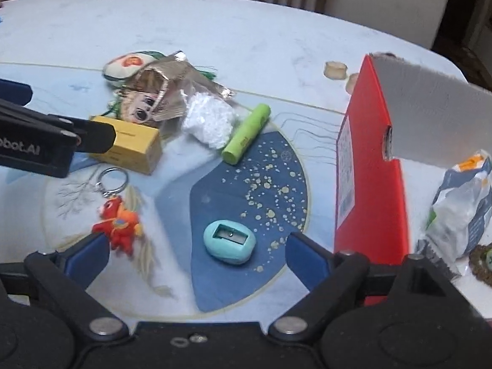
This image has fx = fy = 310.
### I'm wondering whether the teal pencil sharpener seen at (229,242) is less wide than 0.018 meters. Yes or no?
no

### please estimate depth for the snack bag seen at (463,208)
0.179 meters

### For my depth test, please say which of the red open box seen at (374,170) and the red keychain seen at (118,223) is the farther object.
the red keychain

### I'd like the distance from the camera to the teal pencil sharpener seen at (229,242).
0.215 meters

